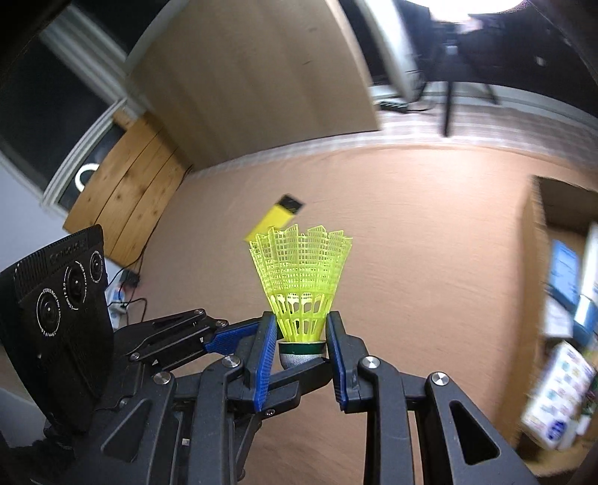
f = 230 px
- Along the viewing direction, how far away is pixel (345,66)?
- 26.0 centimetres
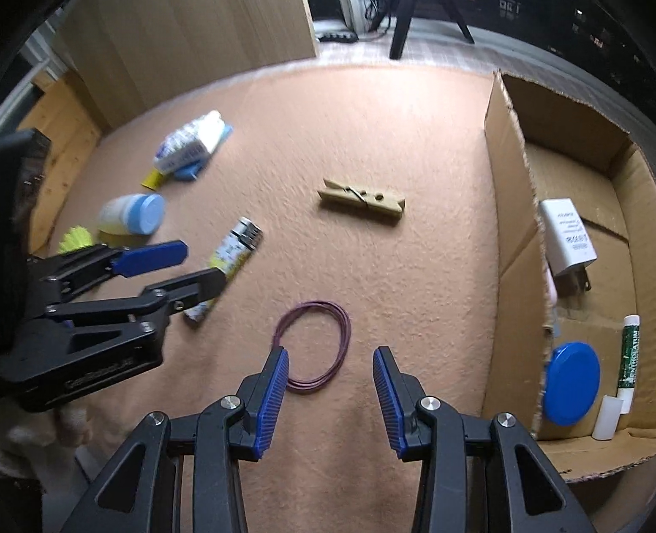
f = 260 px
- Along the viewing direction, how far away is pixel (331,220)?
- 17.8 centimetres
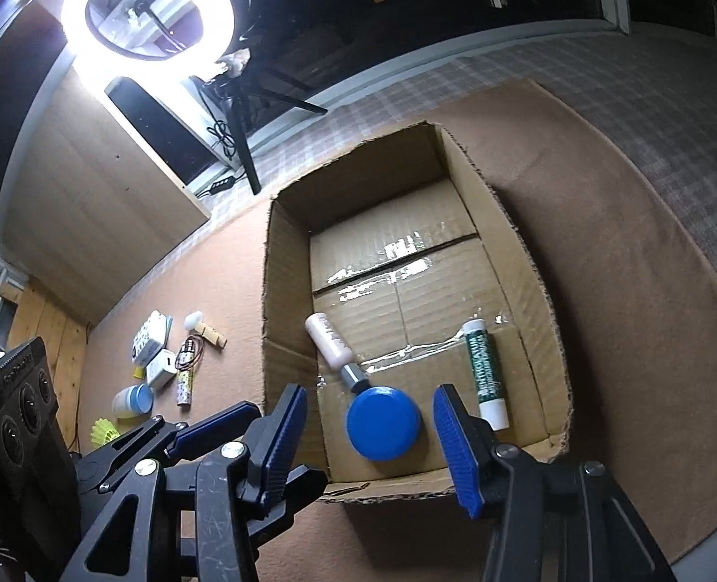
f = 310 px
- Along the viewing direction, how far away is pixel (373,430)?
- 18.2 centimetres
